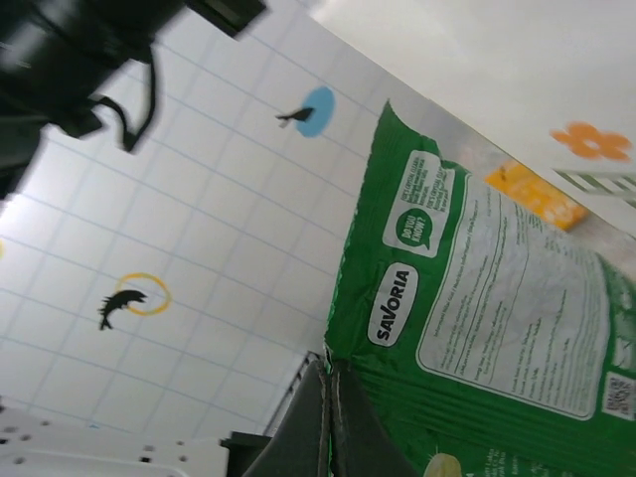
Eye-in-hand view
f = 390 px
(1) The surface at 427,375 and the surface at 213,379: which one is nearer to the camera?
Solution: the surface at 427,375
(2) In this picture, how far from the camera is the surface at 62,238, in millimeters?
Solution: about 566 mm
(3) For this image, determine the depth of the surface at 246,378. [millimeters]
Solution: about 670 mm
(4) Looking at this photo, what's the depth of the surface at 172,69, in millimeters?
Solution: about 560 mm
